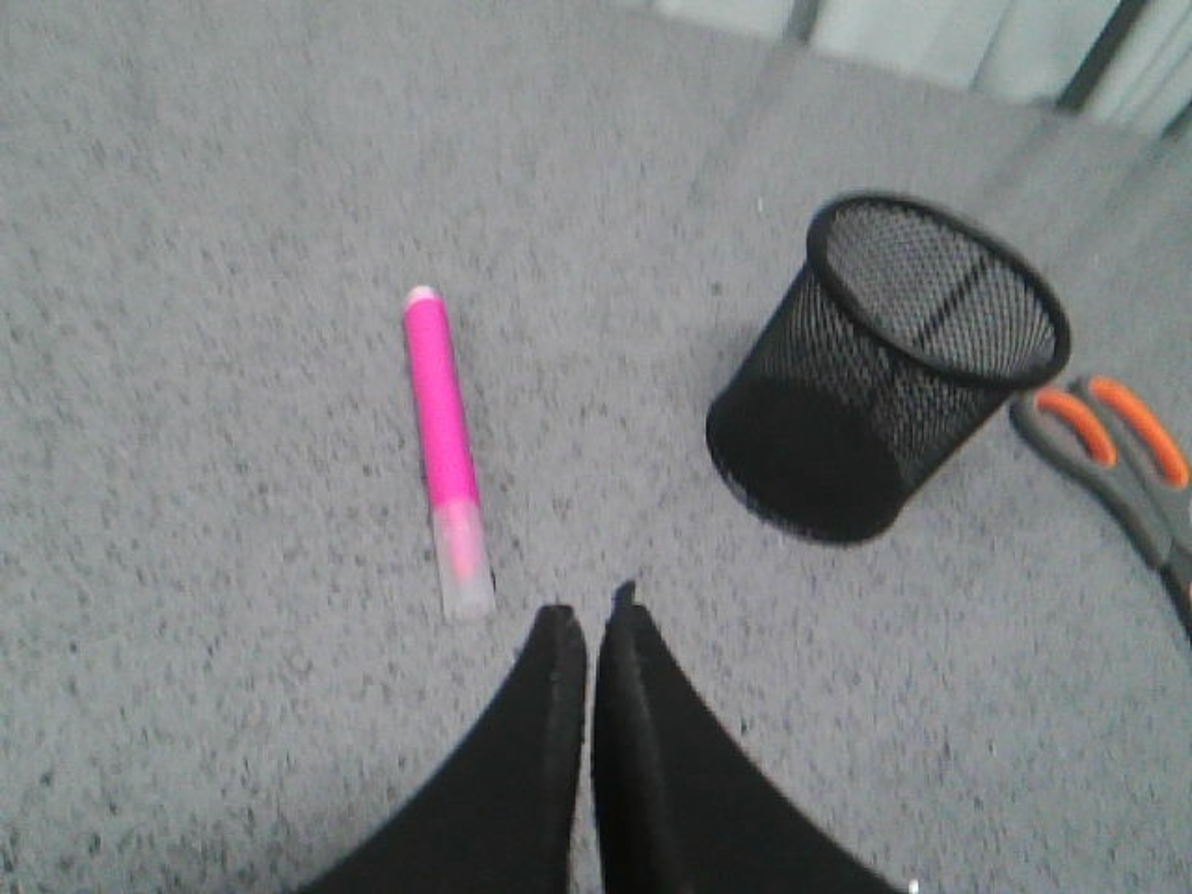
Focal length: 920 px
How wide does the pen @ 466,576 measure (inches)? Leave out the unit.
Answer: 0.6
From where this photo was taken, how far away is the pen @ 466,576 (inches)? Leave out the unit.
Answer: 10.6
